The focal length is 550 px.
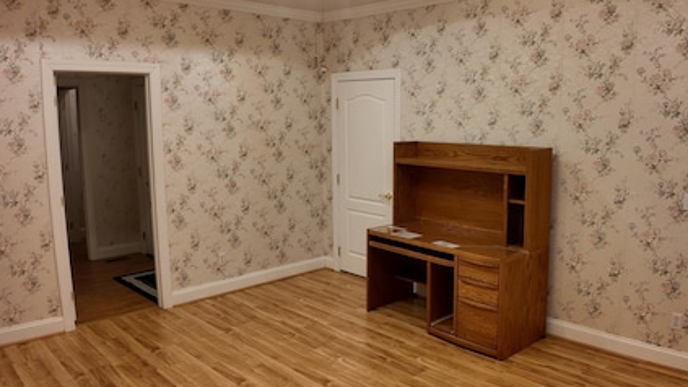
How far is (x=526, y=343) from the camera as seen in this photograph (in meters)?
3.80

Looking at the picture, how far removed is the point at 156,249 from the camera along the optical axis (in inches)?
189

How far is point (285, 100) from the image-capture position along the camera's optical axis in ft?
17.7

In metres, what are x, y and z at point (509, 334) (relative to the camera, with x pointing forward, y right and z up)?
(3.66, 1.14, -0.97)

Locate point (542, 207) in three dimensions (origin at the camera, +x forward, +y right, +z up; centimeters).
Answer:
(375, 141, -10)

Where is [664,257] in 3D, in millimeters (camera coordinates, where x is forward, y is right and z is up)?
(3366, 2081, -417)

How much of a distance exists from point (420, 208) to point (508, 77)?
1353mm

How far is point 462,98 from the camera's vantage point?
14.4ft

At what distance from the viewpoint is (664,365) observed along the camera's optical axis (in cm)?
342

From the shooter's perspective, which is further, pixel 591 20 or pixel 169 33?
pixel 169 33

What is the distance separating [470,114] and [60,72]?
311 cm

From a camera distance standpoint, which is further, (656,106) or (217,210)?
(217,210)

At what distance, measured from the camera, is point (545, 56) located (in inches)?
150

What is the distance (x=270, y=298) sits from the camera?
5.02 meters

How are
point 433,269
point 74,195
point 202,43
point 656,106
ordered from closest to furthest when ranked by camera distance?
1. point 656,106
2. point 433,269
3. point 202,43
4. point 74,195

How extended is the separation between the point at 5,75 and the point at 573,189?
4047 millimetres

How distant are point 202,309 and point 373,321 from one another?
4.89ft

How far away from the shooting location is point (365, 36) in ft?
17.0

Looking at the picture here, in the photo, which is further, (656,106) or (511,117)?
(511,117)

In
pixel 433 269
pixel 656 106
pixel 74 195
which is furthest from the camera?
pixel 74 195

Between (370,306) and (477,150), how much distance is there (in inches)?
62.8

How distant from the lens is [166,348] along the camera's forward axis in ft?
13.2

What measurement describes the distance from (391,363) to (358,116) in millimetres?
2529
